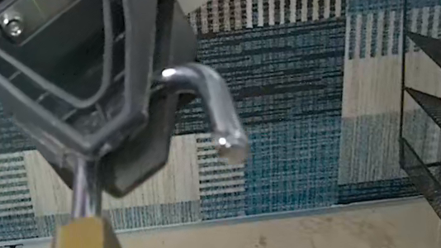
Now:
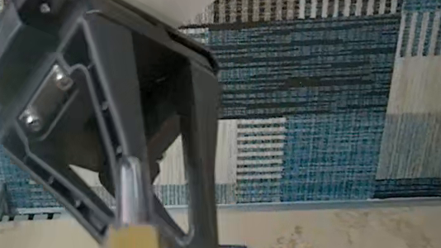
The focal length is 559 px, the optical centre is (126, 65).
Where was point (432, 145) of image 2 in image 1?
[389, 146]
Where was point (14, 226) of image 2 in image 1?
out of view
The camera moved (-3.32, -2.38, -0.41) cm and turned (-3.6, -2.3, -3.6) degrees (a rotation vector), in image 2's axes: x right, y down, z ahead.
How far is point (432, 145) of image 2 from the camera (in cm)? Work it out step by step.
Match in image 1: (389, 146)
Lens distortion: small, but non-square pixels can throw off triangulation
Depth ≈ 81.3 cm
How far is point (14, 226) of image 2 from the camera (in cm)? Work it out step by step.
Match in image 1: out of view, so can't triangulate
Depth ≈ 80.0 cm
